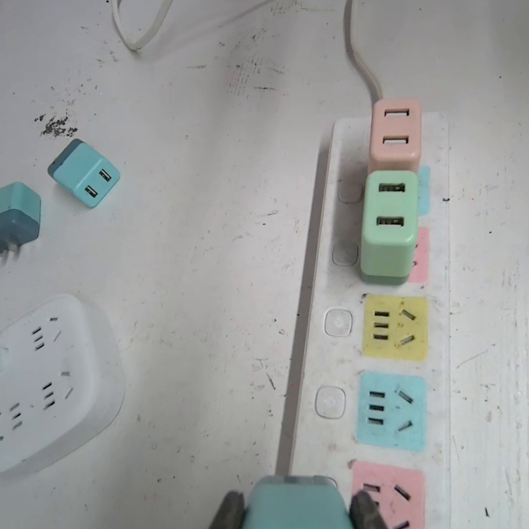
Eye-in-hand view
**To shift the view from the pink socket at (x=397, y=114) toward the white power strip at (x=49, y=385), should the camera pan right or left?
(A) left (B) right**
(A)

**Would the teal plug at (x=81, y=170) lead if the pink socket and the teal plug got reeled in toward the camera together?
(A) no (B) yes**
(A)

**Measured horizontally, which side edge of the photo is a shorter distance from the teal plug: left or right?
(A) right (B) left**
(B)

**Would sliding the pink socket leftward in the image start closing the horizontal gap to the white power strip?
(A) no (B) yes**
(B)

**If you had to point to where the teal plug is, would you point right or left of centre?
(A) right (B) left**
(B)

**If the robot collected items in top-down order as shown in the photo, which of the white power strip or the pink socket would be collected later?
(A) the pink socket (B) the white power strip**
(B)

